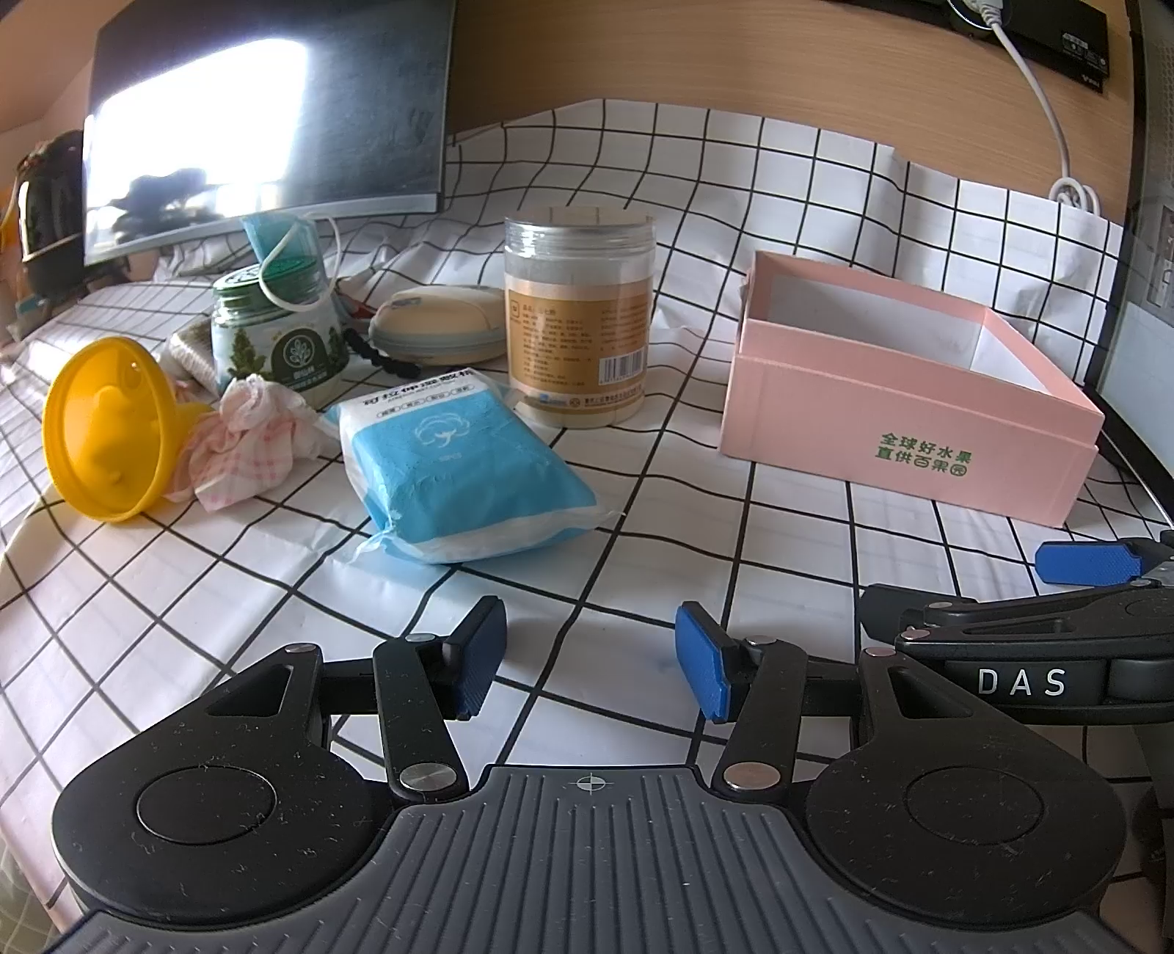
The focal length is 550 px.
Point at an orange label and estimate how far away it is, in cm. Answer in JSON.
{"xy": [580, 316], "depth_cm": 24.6}
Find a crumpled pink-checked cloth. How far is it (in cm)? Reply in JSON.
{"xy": [246, 441], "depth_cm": 21.4}
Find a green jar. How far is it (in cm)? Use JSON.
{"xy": [279, 342], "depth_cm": 25.8}
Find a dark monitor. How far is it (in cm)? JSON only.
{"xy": [265, 133], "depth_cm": 38.0}
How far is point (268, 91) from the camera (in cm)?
35.7
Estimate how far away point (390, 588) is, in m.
0.183
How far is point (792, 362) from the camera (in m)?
0.225
